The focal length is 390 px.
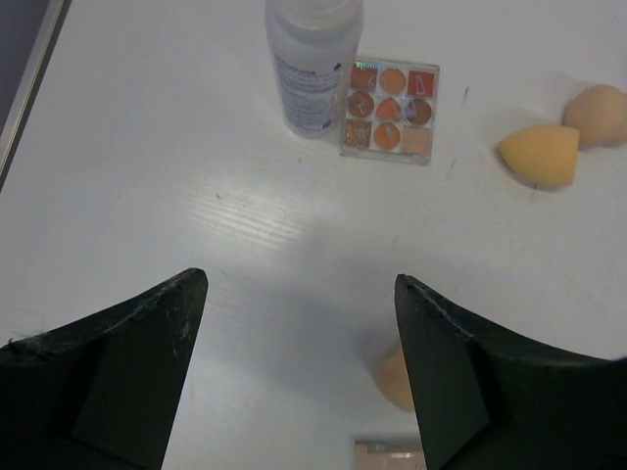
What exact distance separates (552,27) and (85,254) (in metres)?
0.384

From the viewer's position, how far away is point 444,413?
92mm

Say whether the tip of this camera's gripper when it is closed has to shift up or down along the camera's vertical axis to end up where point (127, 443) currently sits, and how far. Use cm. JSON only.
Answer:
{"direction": "down", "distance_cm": 3.2}

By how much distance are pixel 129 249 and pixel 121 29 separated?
0.532 feet

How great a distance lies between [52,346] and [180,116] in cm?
23.8

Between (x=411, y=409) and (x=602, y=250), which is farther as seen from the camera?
(x=602, y=250)

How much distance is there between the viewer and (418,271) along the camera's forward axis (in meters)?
0.280

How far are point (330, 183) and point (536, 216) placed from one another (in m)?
0.155

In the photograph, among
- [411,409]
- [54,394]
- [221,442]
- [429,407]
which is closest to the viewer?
[54,394]

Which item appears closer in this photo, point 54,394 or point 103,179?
point 54,394

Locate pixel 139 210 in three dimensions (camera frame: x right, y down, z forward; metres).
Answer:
(-0.126, -0.021, 0.277)

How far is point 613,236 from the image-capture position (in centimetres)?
28.4

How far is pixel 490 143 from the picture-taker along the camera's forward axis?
284mm

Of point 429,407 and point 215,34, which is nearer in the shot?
point 429,407

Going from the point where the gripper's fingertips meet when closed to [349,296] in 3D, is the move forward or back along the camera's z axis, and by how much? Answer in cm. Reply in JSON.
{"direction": "forward", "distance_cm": 12.9}

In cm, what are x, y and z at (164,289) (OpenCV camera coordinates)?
(-4.7, 1.6, 12.0)

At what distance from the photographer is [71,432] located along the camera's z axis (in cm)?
6.9

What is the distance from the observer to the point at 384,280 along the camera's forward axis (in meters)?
0.280

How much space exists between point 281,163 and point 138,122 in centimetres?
10.9

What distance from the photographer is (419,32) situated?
28.5 cm

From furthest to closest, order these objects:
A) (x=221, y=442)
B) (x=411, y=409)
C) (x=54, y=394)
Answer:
(x=221, y=442)
(x=411, y=409)
(x=54, y=394)

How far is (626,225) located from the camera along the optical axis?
0.284 m

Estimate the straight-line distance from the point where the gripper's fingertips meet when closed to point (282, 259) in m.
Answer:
0.130

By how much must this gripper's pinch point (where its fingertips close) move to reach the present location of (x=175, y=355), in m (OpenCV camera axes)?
(-0.037, 0.020, -0.029)

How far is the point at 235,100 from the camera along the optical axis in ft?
0.922

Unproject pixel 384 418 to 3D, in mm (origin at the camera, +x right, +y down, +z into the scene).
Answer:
(51, 130, 277)

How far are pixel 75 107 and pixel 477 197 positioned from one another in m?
0.302
